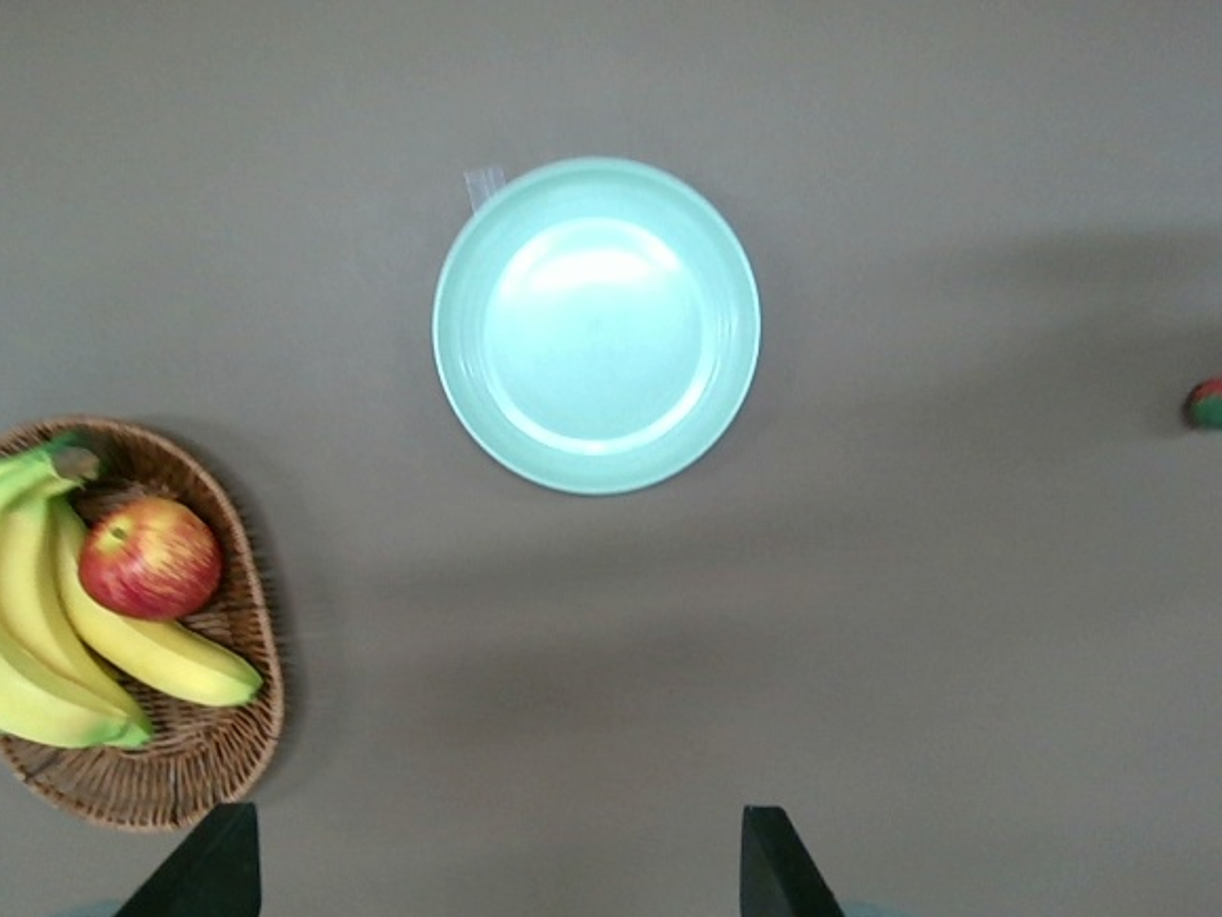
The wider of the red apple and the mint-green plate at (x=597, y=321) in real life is the mint-green plate.
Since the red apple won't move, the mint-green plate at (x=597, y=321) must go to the left in the image to meet it.
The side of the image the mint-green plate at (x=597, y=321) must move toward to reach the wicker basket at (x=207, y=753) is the left.
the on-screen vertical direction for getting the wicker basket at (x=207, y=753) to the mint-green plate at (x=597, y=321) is up
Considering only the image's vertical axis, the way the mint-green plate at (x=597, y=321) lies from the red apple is up.
